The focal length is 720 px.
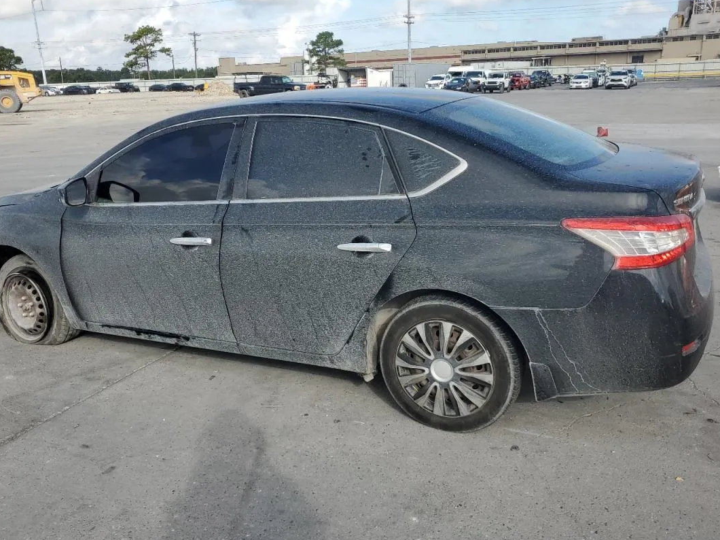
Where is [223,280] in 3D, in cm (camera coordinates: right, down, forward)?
(-81, 6, 425)

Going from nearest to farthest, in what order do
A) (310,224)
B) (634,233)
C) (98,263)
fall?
(634,233), (310,224), (98,263)

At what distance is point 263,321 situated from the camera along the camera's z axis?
166 inches

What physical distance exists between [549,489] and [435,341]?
0.92 metres

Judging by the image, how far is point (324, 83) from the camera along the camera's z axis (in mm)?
62277

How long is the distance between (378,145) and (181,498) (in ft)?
6.76

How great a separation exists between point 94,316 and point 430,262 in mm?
2555

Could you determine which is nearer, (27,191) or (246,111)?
(246,111)

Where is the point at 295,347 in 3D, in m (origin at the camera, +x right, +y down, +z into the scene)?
(-0.38, 0.46, 4.19)

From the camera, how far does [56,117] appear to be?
36.9 meters

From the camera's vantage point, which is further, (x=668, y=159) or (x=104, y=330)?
(x=104, y=330)

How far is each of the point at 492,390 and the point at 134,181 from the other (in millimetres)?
2656

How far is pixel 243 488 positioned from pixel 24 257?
9.39 ft

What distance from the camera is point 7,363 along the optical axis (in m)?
5.12

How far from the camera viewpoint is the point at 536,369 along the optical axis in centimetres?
357

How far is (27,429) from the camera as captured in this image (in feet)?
13.4

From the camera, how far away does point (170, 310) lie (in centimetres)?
453

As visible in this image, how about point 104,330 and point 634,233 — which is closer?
point 634,233

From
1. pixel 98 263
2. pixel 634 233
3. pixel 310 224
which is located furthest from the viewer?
pixel 98 263

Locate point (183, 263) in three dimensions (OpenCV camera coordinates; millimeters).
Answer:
(-1079, -37, 4373)

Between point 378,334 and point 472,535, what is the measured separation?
129 centimetres

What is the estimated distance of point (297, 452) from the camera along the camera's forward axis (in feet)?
12.3

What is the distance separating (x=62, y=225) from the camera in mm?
4876
